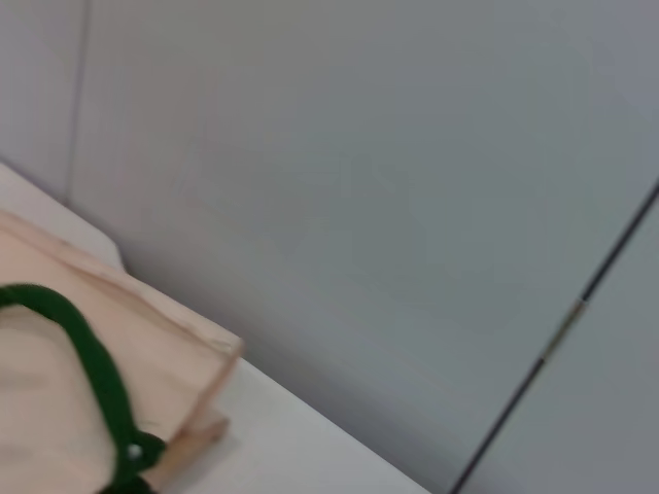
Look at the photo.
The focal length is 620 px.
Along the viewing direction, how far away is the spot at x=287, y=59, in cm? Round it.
39 centimeters.
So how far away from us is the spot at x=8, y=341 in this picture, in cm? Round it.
38 centimeters.
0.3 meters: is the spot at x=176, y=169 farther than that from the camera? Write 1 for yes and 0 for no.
1
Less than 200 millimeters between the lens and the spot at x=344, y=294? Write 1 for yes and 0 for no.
0
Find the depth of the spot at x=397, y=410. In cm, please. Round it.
43 centimeters.
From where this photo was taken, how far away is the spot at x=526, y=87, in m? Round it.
0.32 meters.
